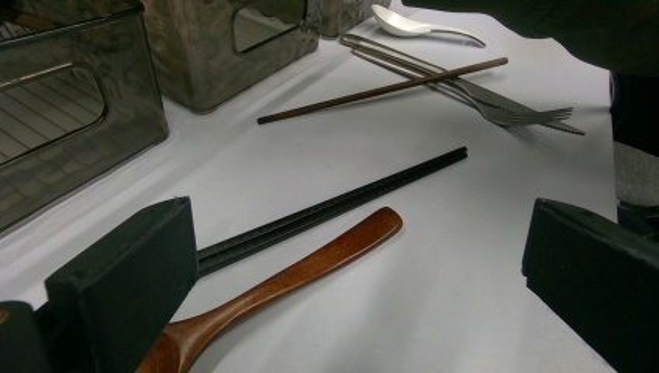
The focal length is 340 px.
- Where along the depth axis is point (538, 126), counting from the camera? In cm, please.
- 27.9 centimeters.
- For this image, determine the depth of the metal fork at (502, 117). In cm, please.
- 27.0 centimeters.
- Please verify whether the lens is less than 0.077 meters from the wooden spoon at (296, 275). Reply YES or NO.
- NO.
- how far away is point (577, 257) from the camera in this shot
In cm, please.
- 7.0 centimeters.
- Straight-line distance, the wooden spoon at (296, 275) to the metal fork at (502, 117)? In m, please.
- 0.216 meters.
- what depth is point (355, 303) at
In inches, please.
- 6.1 inches.
